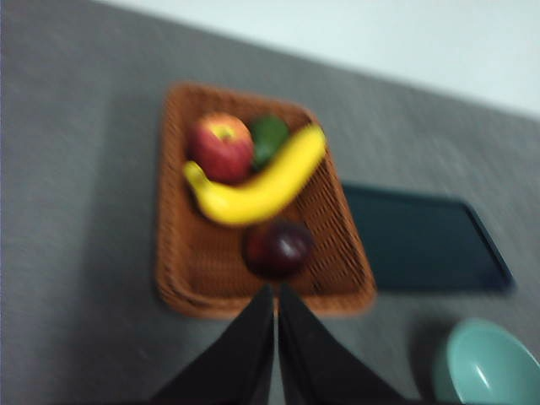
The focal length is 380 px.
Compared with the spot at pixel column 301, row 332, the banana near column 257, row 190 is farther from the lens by 0.305m.
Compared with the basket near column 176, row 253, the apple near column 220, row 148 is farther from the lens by 0.073m.
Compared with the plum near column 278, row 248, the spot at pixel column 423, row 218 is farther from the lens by 0.213m.
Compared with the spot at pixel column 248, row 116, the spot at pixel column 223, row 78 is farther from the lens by 0.111m.
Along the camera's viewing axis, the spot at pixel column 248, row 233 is 0.410m out.
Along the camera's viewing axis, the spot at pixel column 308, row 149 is 0.436m out.
